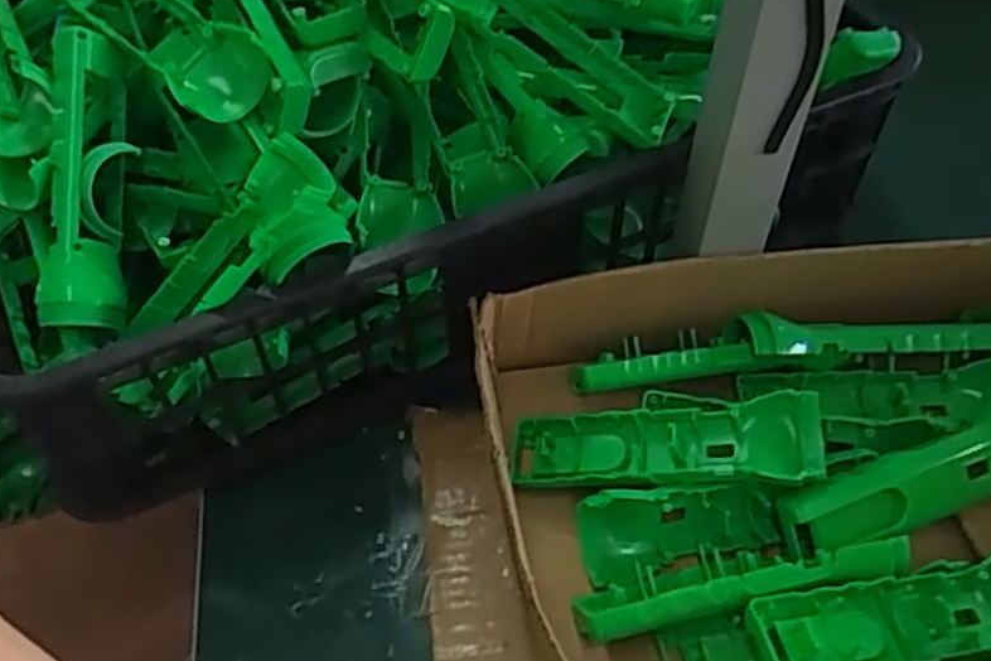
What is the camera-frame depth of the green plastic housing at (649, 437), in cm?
49.6
